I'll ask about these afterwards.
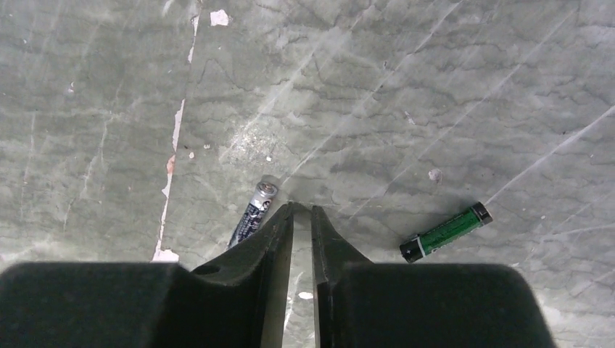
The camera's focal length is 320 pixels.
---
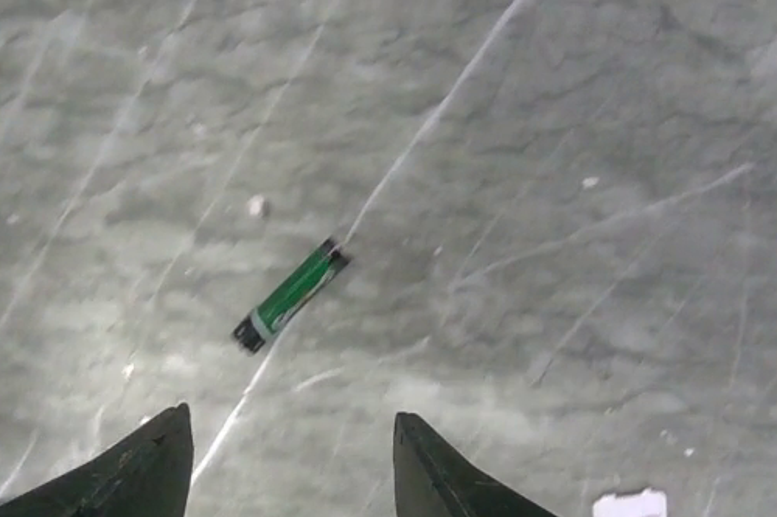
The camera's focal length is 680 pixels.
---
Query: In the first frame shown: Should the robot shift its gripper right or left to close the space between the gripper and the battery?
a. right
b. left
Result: a
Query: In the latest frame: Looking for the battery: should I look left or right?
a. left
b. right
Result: a
